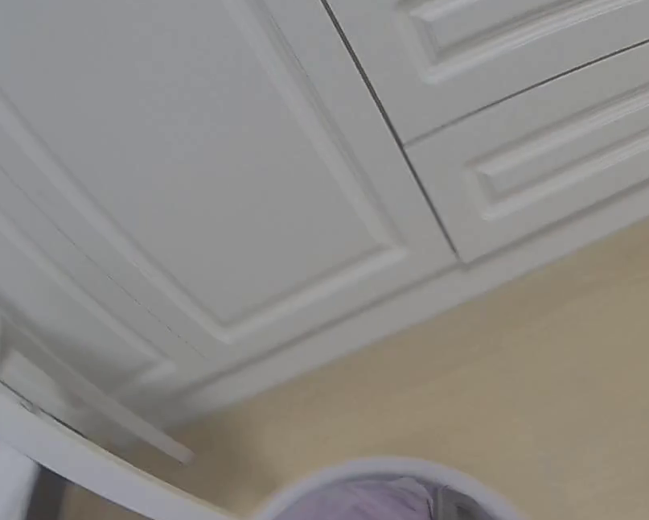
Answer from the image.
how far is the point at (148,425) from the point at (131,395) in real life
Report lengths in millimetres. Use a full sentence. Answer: The straight-line distance between the point at (131,395) and the point at (148,425) is 76 mm.
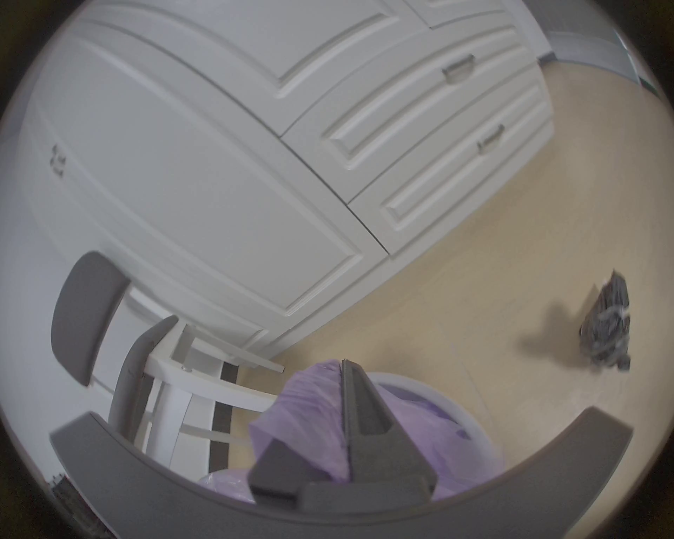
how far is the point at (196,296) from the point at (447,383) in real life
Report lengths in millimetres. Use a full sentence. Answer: The straight-line distance between the point at (447,383) and the point at (196,296) is 658 mm.
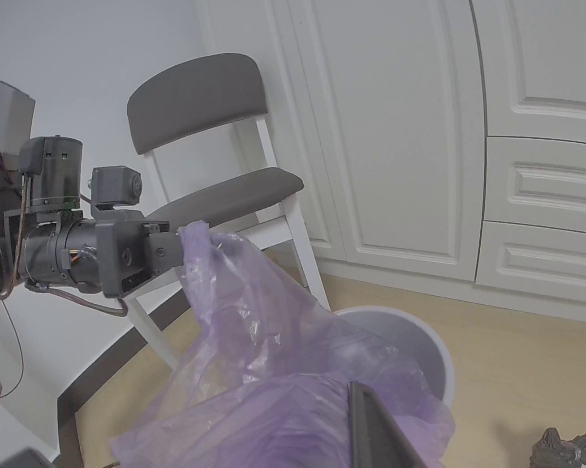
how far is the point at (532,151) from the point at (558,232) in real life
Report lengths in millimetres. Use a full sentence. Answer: The straight-line distance between the point at (558,232) and the point at (532,151) is 184 mm.
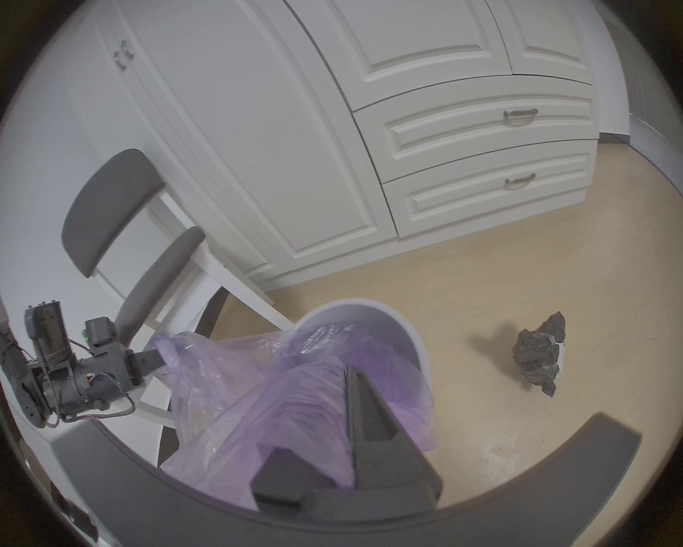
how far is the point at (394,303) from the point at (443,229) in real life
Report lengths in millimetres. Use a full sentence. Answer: The straight-line distance between the point at (443,229) and the point at (394,303) is 278 mm.
